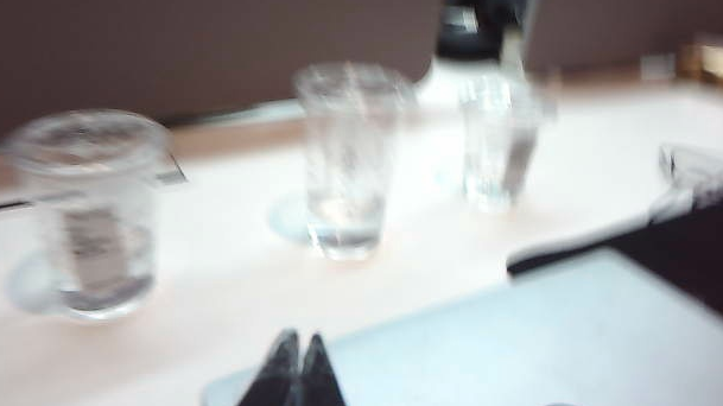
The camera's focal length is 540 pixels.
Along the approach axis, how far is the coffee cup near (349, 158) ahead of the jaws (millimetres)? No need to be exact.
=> 302 mm
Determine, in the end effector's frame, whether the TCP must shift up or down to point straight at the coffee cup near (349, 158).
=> down
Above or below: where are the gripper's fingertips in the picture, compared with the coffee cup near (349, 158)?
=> below
